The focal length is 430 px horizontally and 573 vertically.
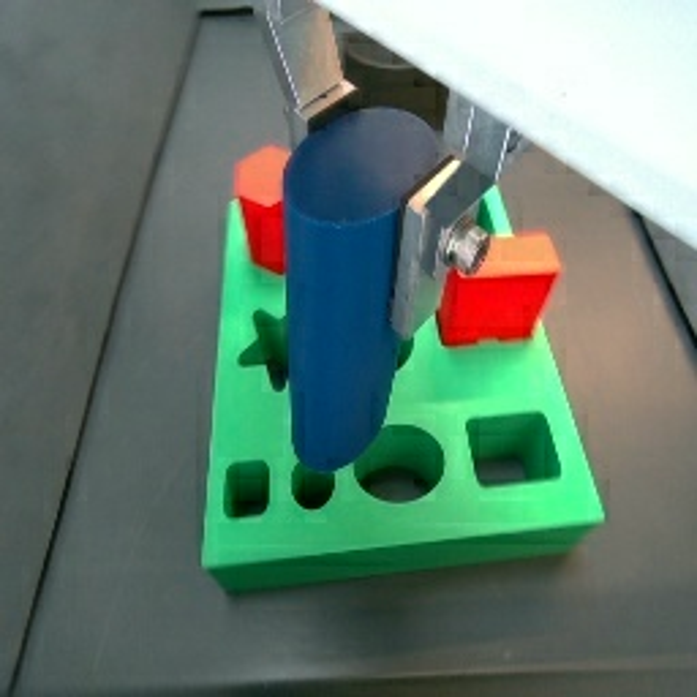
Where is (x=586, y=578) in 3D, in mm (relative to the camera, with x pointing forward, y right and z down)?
(275, 161, 111)

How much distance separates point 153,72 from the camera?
0.504 metres

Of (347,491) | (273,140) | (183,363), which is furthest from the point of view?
(273,140)

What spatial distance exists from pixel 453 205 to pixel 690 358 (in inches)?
13.80

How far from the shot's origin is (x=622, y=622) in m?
0.264

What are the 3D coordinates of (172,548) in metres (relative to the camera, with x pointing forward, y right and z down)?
(0.291, -0.115, 0.101)

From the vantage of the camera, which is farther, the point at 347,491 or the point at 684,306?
the point at 684,306

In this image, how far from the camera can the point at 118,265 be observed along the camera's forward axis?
0.396 m

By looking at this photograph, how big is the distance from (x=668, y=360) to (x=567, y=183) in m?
0.171

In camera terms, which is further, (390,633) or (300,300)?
(390,633)

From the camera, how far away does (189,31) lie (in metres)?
0.582

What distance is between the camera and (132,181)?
1.430ft

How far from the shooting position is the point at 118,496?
30.8 cm

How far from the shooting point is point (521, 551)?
0.268 m

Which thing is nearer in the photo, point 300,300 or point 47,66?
point 300,300

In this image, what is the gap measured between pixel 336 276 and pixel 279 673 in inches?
8.41

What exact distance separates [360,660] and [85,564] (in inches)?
7.51

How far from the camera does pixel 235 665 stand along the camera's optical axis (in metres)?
0.259

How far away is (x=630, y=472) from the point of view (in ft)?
1.001

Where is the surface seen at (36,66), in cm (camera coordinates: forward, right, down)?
(38.9, -27.9, -19.7)

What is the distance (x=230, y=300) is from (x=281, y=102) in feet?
0.926

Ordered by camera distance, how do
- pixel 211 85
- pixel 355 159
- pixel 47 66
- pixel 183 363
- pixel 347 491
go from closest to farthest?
pixel 355 159, pixel 347 491, pixel 183 363, pixel 47 66, pixel 211 85

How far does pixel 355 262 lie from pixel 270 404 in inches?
6.87
